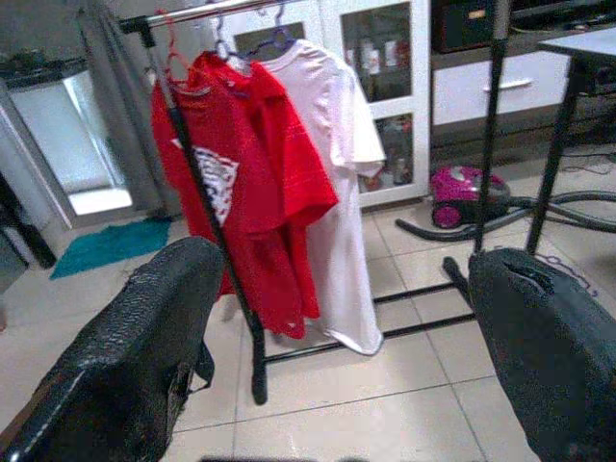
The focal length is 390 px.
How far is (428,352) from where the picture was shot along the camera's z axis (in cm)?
101.6

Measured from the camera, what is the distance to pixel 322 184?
0.70 metres

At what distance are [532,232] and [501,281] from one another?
1.11 m

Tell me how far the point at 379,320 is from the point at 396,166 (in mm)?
691

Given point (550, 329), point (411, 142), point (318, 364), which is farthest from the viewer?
point (411, 142)

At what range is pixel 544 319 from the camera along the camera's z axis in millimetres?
73

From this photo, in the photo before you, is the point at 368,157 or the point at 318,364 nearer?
the point at 368,157

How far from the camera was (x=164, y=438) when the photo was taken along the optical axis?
7.2 centimetres

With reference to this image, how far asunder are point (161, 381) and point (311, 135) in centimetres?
71.9

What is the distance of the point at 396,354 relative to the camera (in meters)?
1.03

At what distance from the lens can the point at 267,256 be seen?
838mm

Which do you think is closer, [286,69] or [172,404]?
[172,404]

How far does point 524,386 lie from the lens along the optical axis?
76mm

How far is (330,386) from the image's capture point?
3.220 feet

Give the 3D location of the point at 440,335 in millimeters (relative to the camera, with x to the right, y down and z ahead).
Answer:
(347, 285, 1054)

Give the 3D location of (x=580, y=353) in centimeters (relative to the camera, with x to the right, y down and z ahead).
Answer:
(4.5, 2.1, 6.5)

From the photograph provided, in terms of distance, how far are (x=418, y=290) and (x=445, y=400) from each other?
1.192 ft

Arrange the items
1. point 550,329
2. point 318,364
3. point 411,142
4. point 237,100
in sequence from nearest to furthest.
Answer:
point 550,329 → point 237,100 → point 318,364 → point 411,142

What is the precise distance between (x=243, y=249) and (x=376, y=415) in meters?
0.49

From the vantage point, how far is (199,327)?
0.273 feet

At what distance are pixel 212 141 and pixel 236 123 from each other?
0.11 meters

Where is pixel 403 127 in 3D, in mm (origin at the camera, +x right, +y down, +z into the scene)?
(348, -384, 1477)

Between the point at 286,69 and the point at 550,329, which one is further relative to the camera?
the point at 286,69
